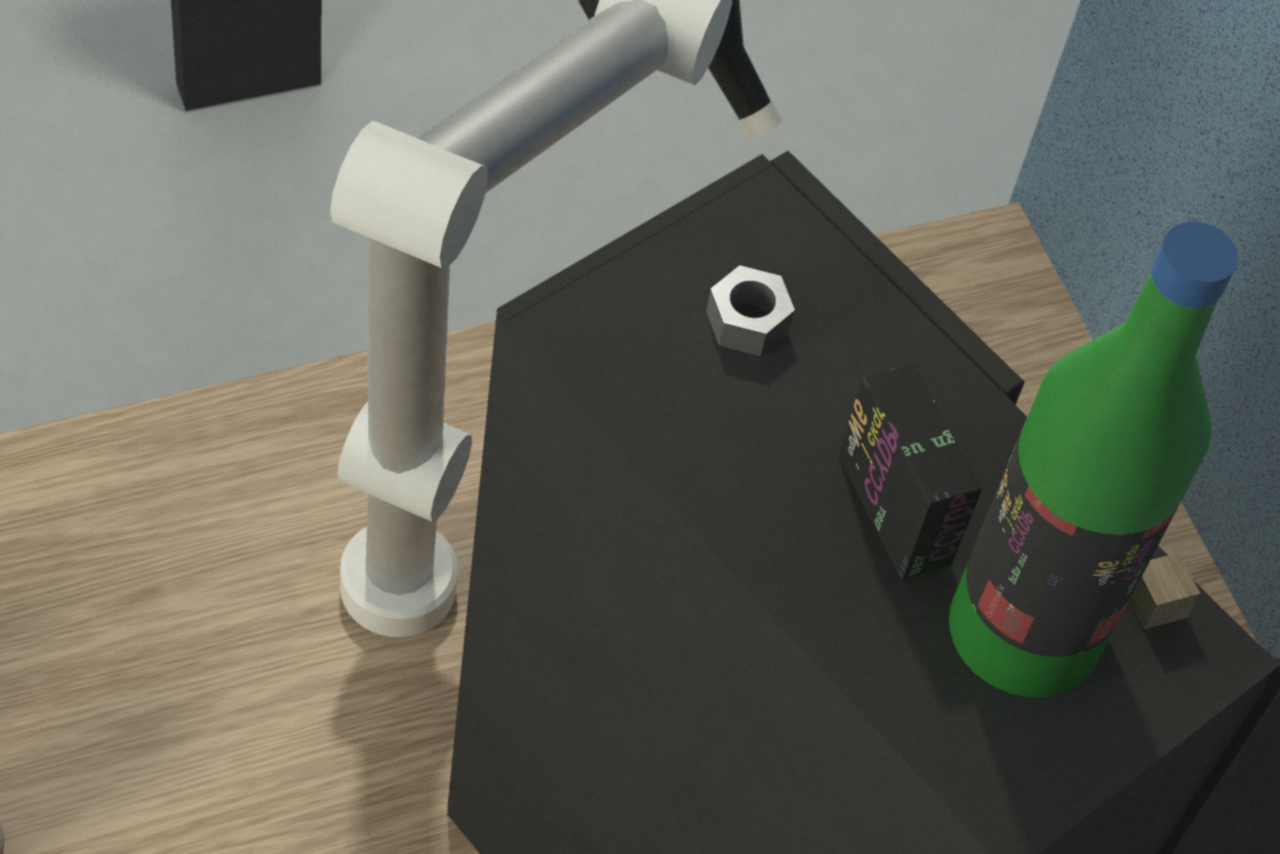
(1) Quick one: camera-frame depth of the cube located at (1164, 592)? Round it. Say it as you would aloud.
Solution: One hundred twenty-five centimetres.
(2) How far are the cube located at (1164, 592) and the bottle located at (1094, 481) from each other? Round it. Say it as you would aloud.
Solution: Nineteen centimetres.
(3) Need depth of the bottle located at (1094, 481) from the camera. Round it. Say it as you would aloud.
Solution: One hundred nine centimetres.
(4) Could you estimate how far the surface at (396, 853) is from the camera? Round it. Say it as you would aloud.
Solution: One hundred eighty centimetres.
